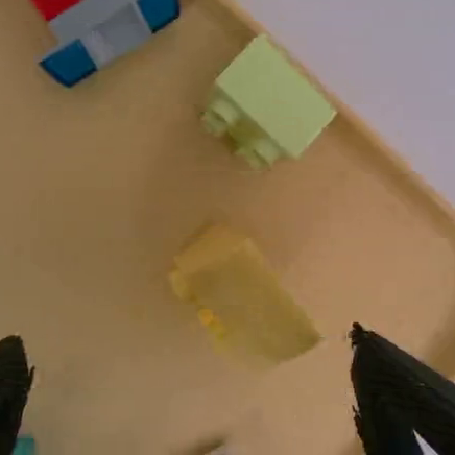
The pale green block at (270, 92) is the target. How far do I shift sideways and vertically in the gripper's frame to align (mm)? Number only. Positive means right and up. (23, 51)
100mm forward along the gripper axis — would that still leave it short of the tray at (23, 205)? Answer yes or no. no
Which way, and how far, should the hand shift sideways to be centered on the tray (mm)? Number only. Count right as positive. -57
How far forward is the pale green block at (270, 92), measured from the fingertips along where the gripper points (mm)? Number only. 48
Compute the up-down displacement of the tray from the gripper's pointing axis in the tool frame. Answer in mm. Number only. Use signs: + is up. 12
